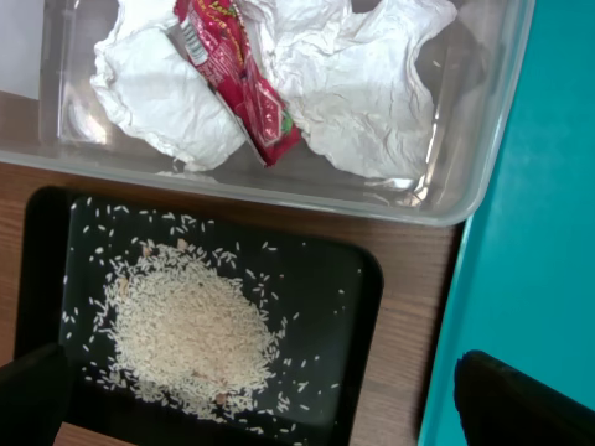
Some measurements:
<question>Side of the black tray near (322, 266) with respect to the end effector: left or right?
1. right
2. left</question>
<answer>1</answer>
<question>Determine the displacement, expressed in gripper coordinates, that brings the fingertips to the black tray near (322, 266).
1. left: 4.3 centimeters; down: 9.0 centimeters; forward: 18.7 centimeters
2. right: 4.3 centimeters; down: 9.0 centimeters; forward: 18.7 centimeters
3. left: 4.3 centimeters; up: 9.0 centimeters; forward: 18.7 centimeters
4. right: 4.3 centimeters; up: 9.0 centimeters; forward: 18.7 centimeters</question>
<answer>2</answer>
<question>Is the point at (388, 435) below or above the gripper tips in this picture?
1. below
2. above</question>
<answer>1</answer>
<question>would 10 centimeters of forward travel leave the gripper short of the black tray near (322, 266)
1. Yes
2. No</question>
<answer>1</answer>
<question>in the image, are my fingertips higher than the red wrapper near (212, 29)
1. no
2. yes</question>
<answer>1</answer>
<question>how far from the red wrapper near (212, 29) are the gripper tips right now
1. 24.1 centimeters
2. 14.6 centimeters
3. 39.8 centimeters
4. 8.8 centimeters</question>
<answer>1</answer>
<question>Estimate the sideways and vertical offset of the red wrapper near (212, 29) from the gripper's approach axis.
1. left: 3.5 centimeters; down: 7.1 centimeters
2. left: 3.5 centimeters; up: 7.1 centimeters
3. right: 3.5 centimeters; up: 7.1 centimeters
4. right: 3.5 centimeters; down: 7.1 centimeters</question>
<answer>2</answer>
